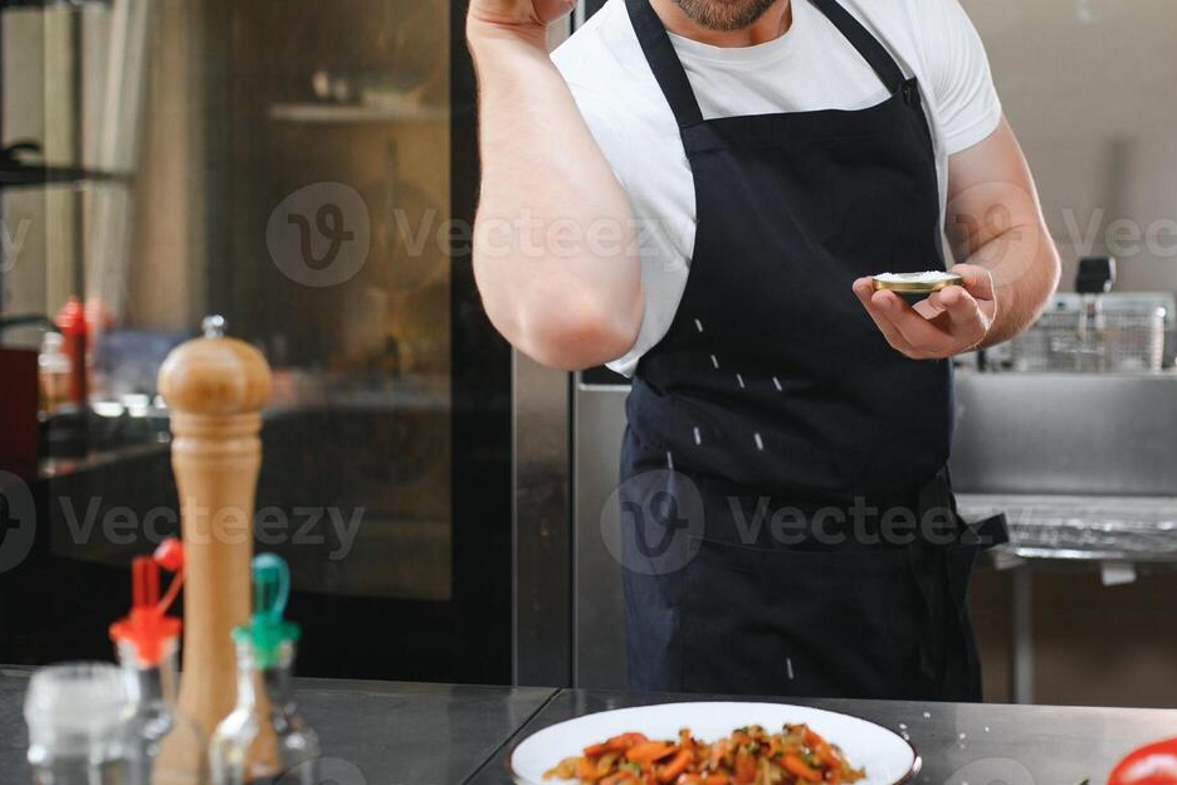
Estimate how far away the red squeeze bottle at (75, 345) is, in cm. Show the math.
Endpoints: (67, 301), (86, 405)
Real span ≈ 17.5 cm
Span in pixels = √((86 − 67)² + (405 − 301)²) = 106 px
Focal length ≈ 1480 px
Depth = focal length × real span / span in pixels = 1480 × 17.5 / 106 = 244.3 cm
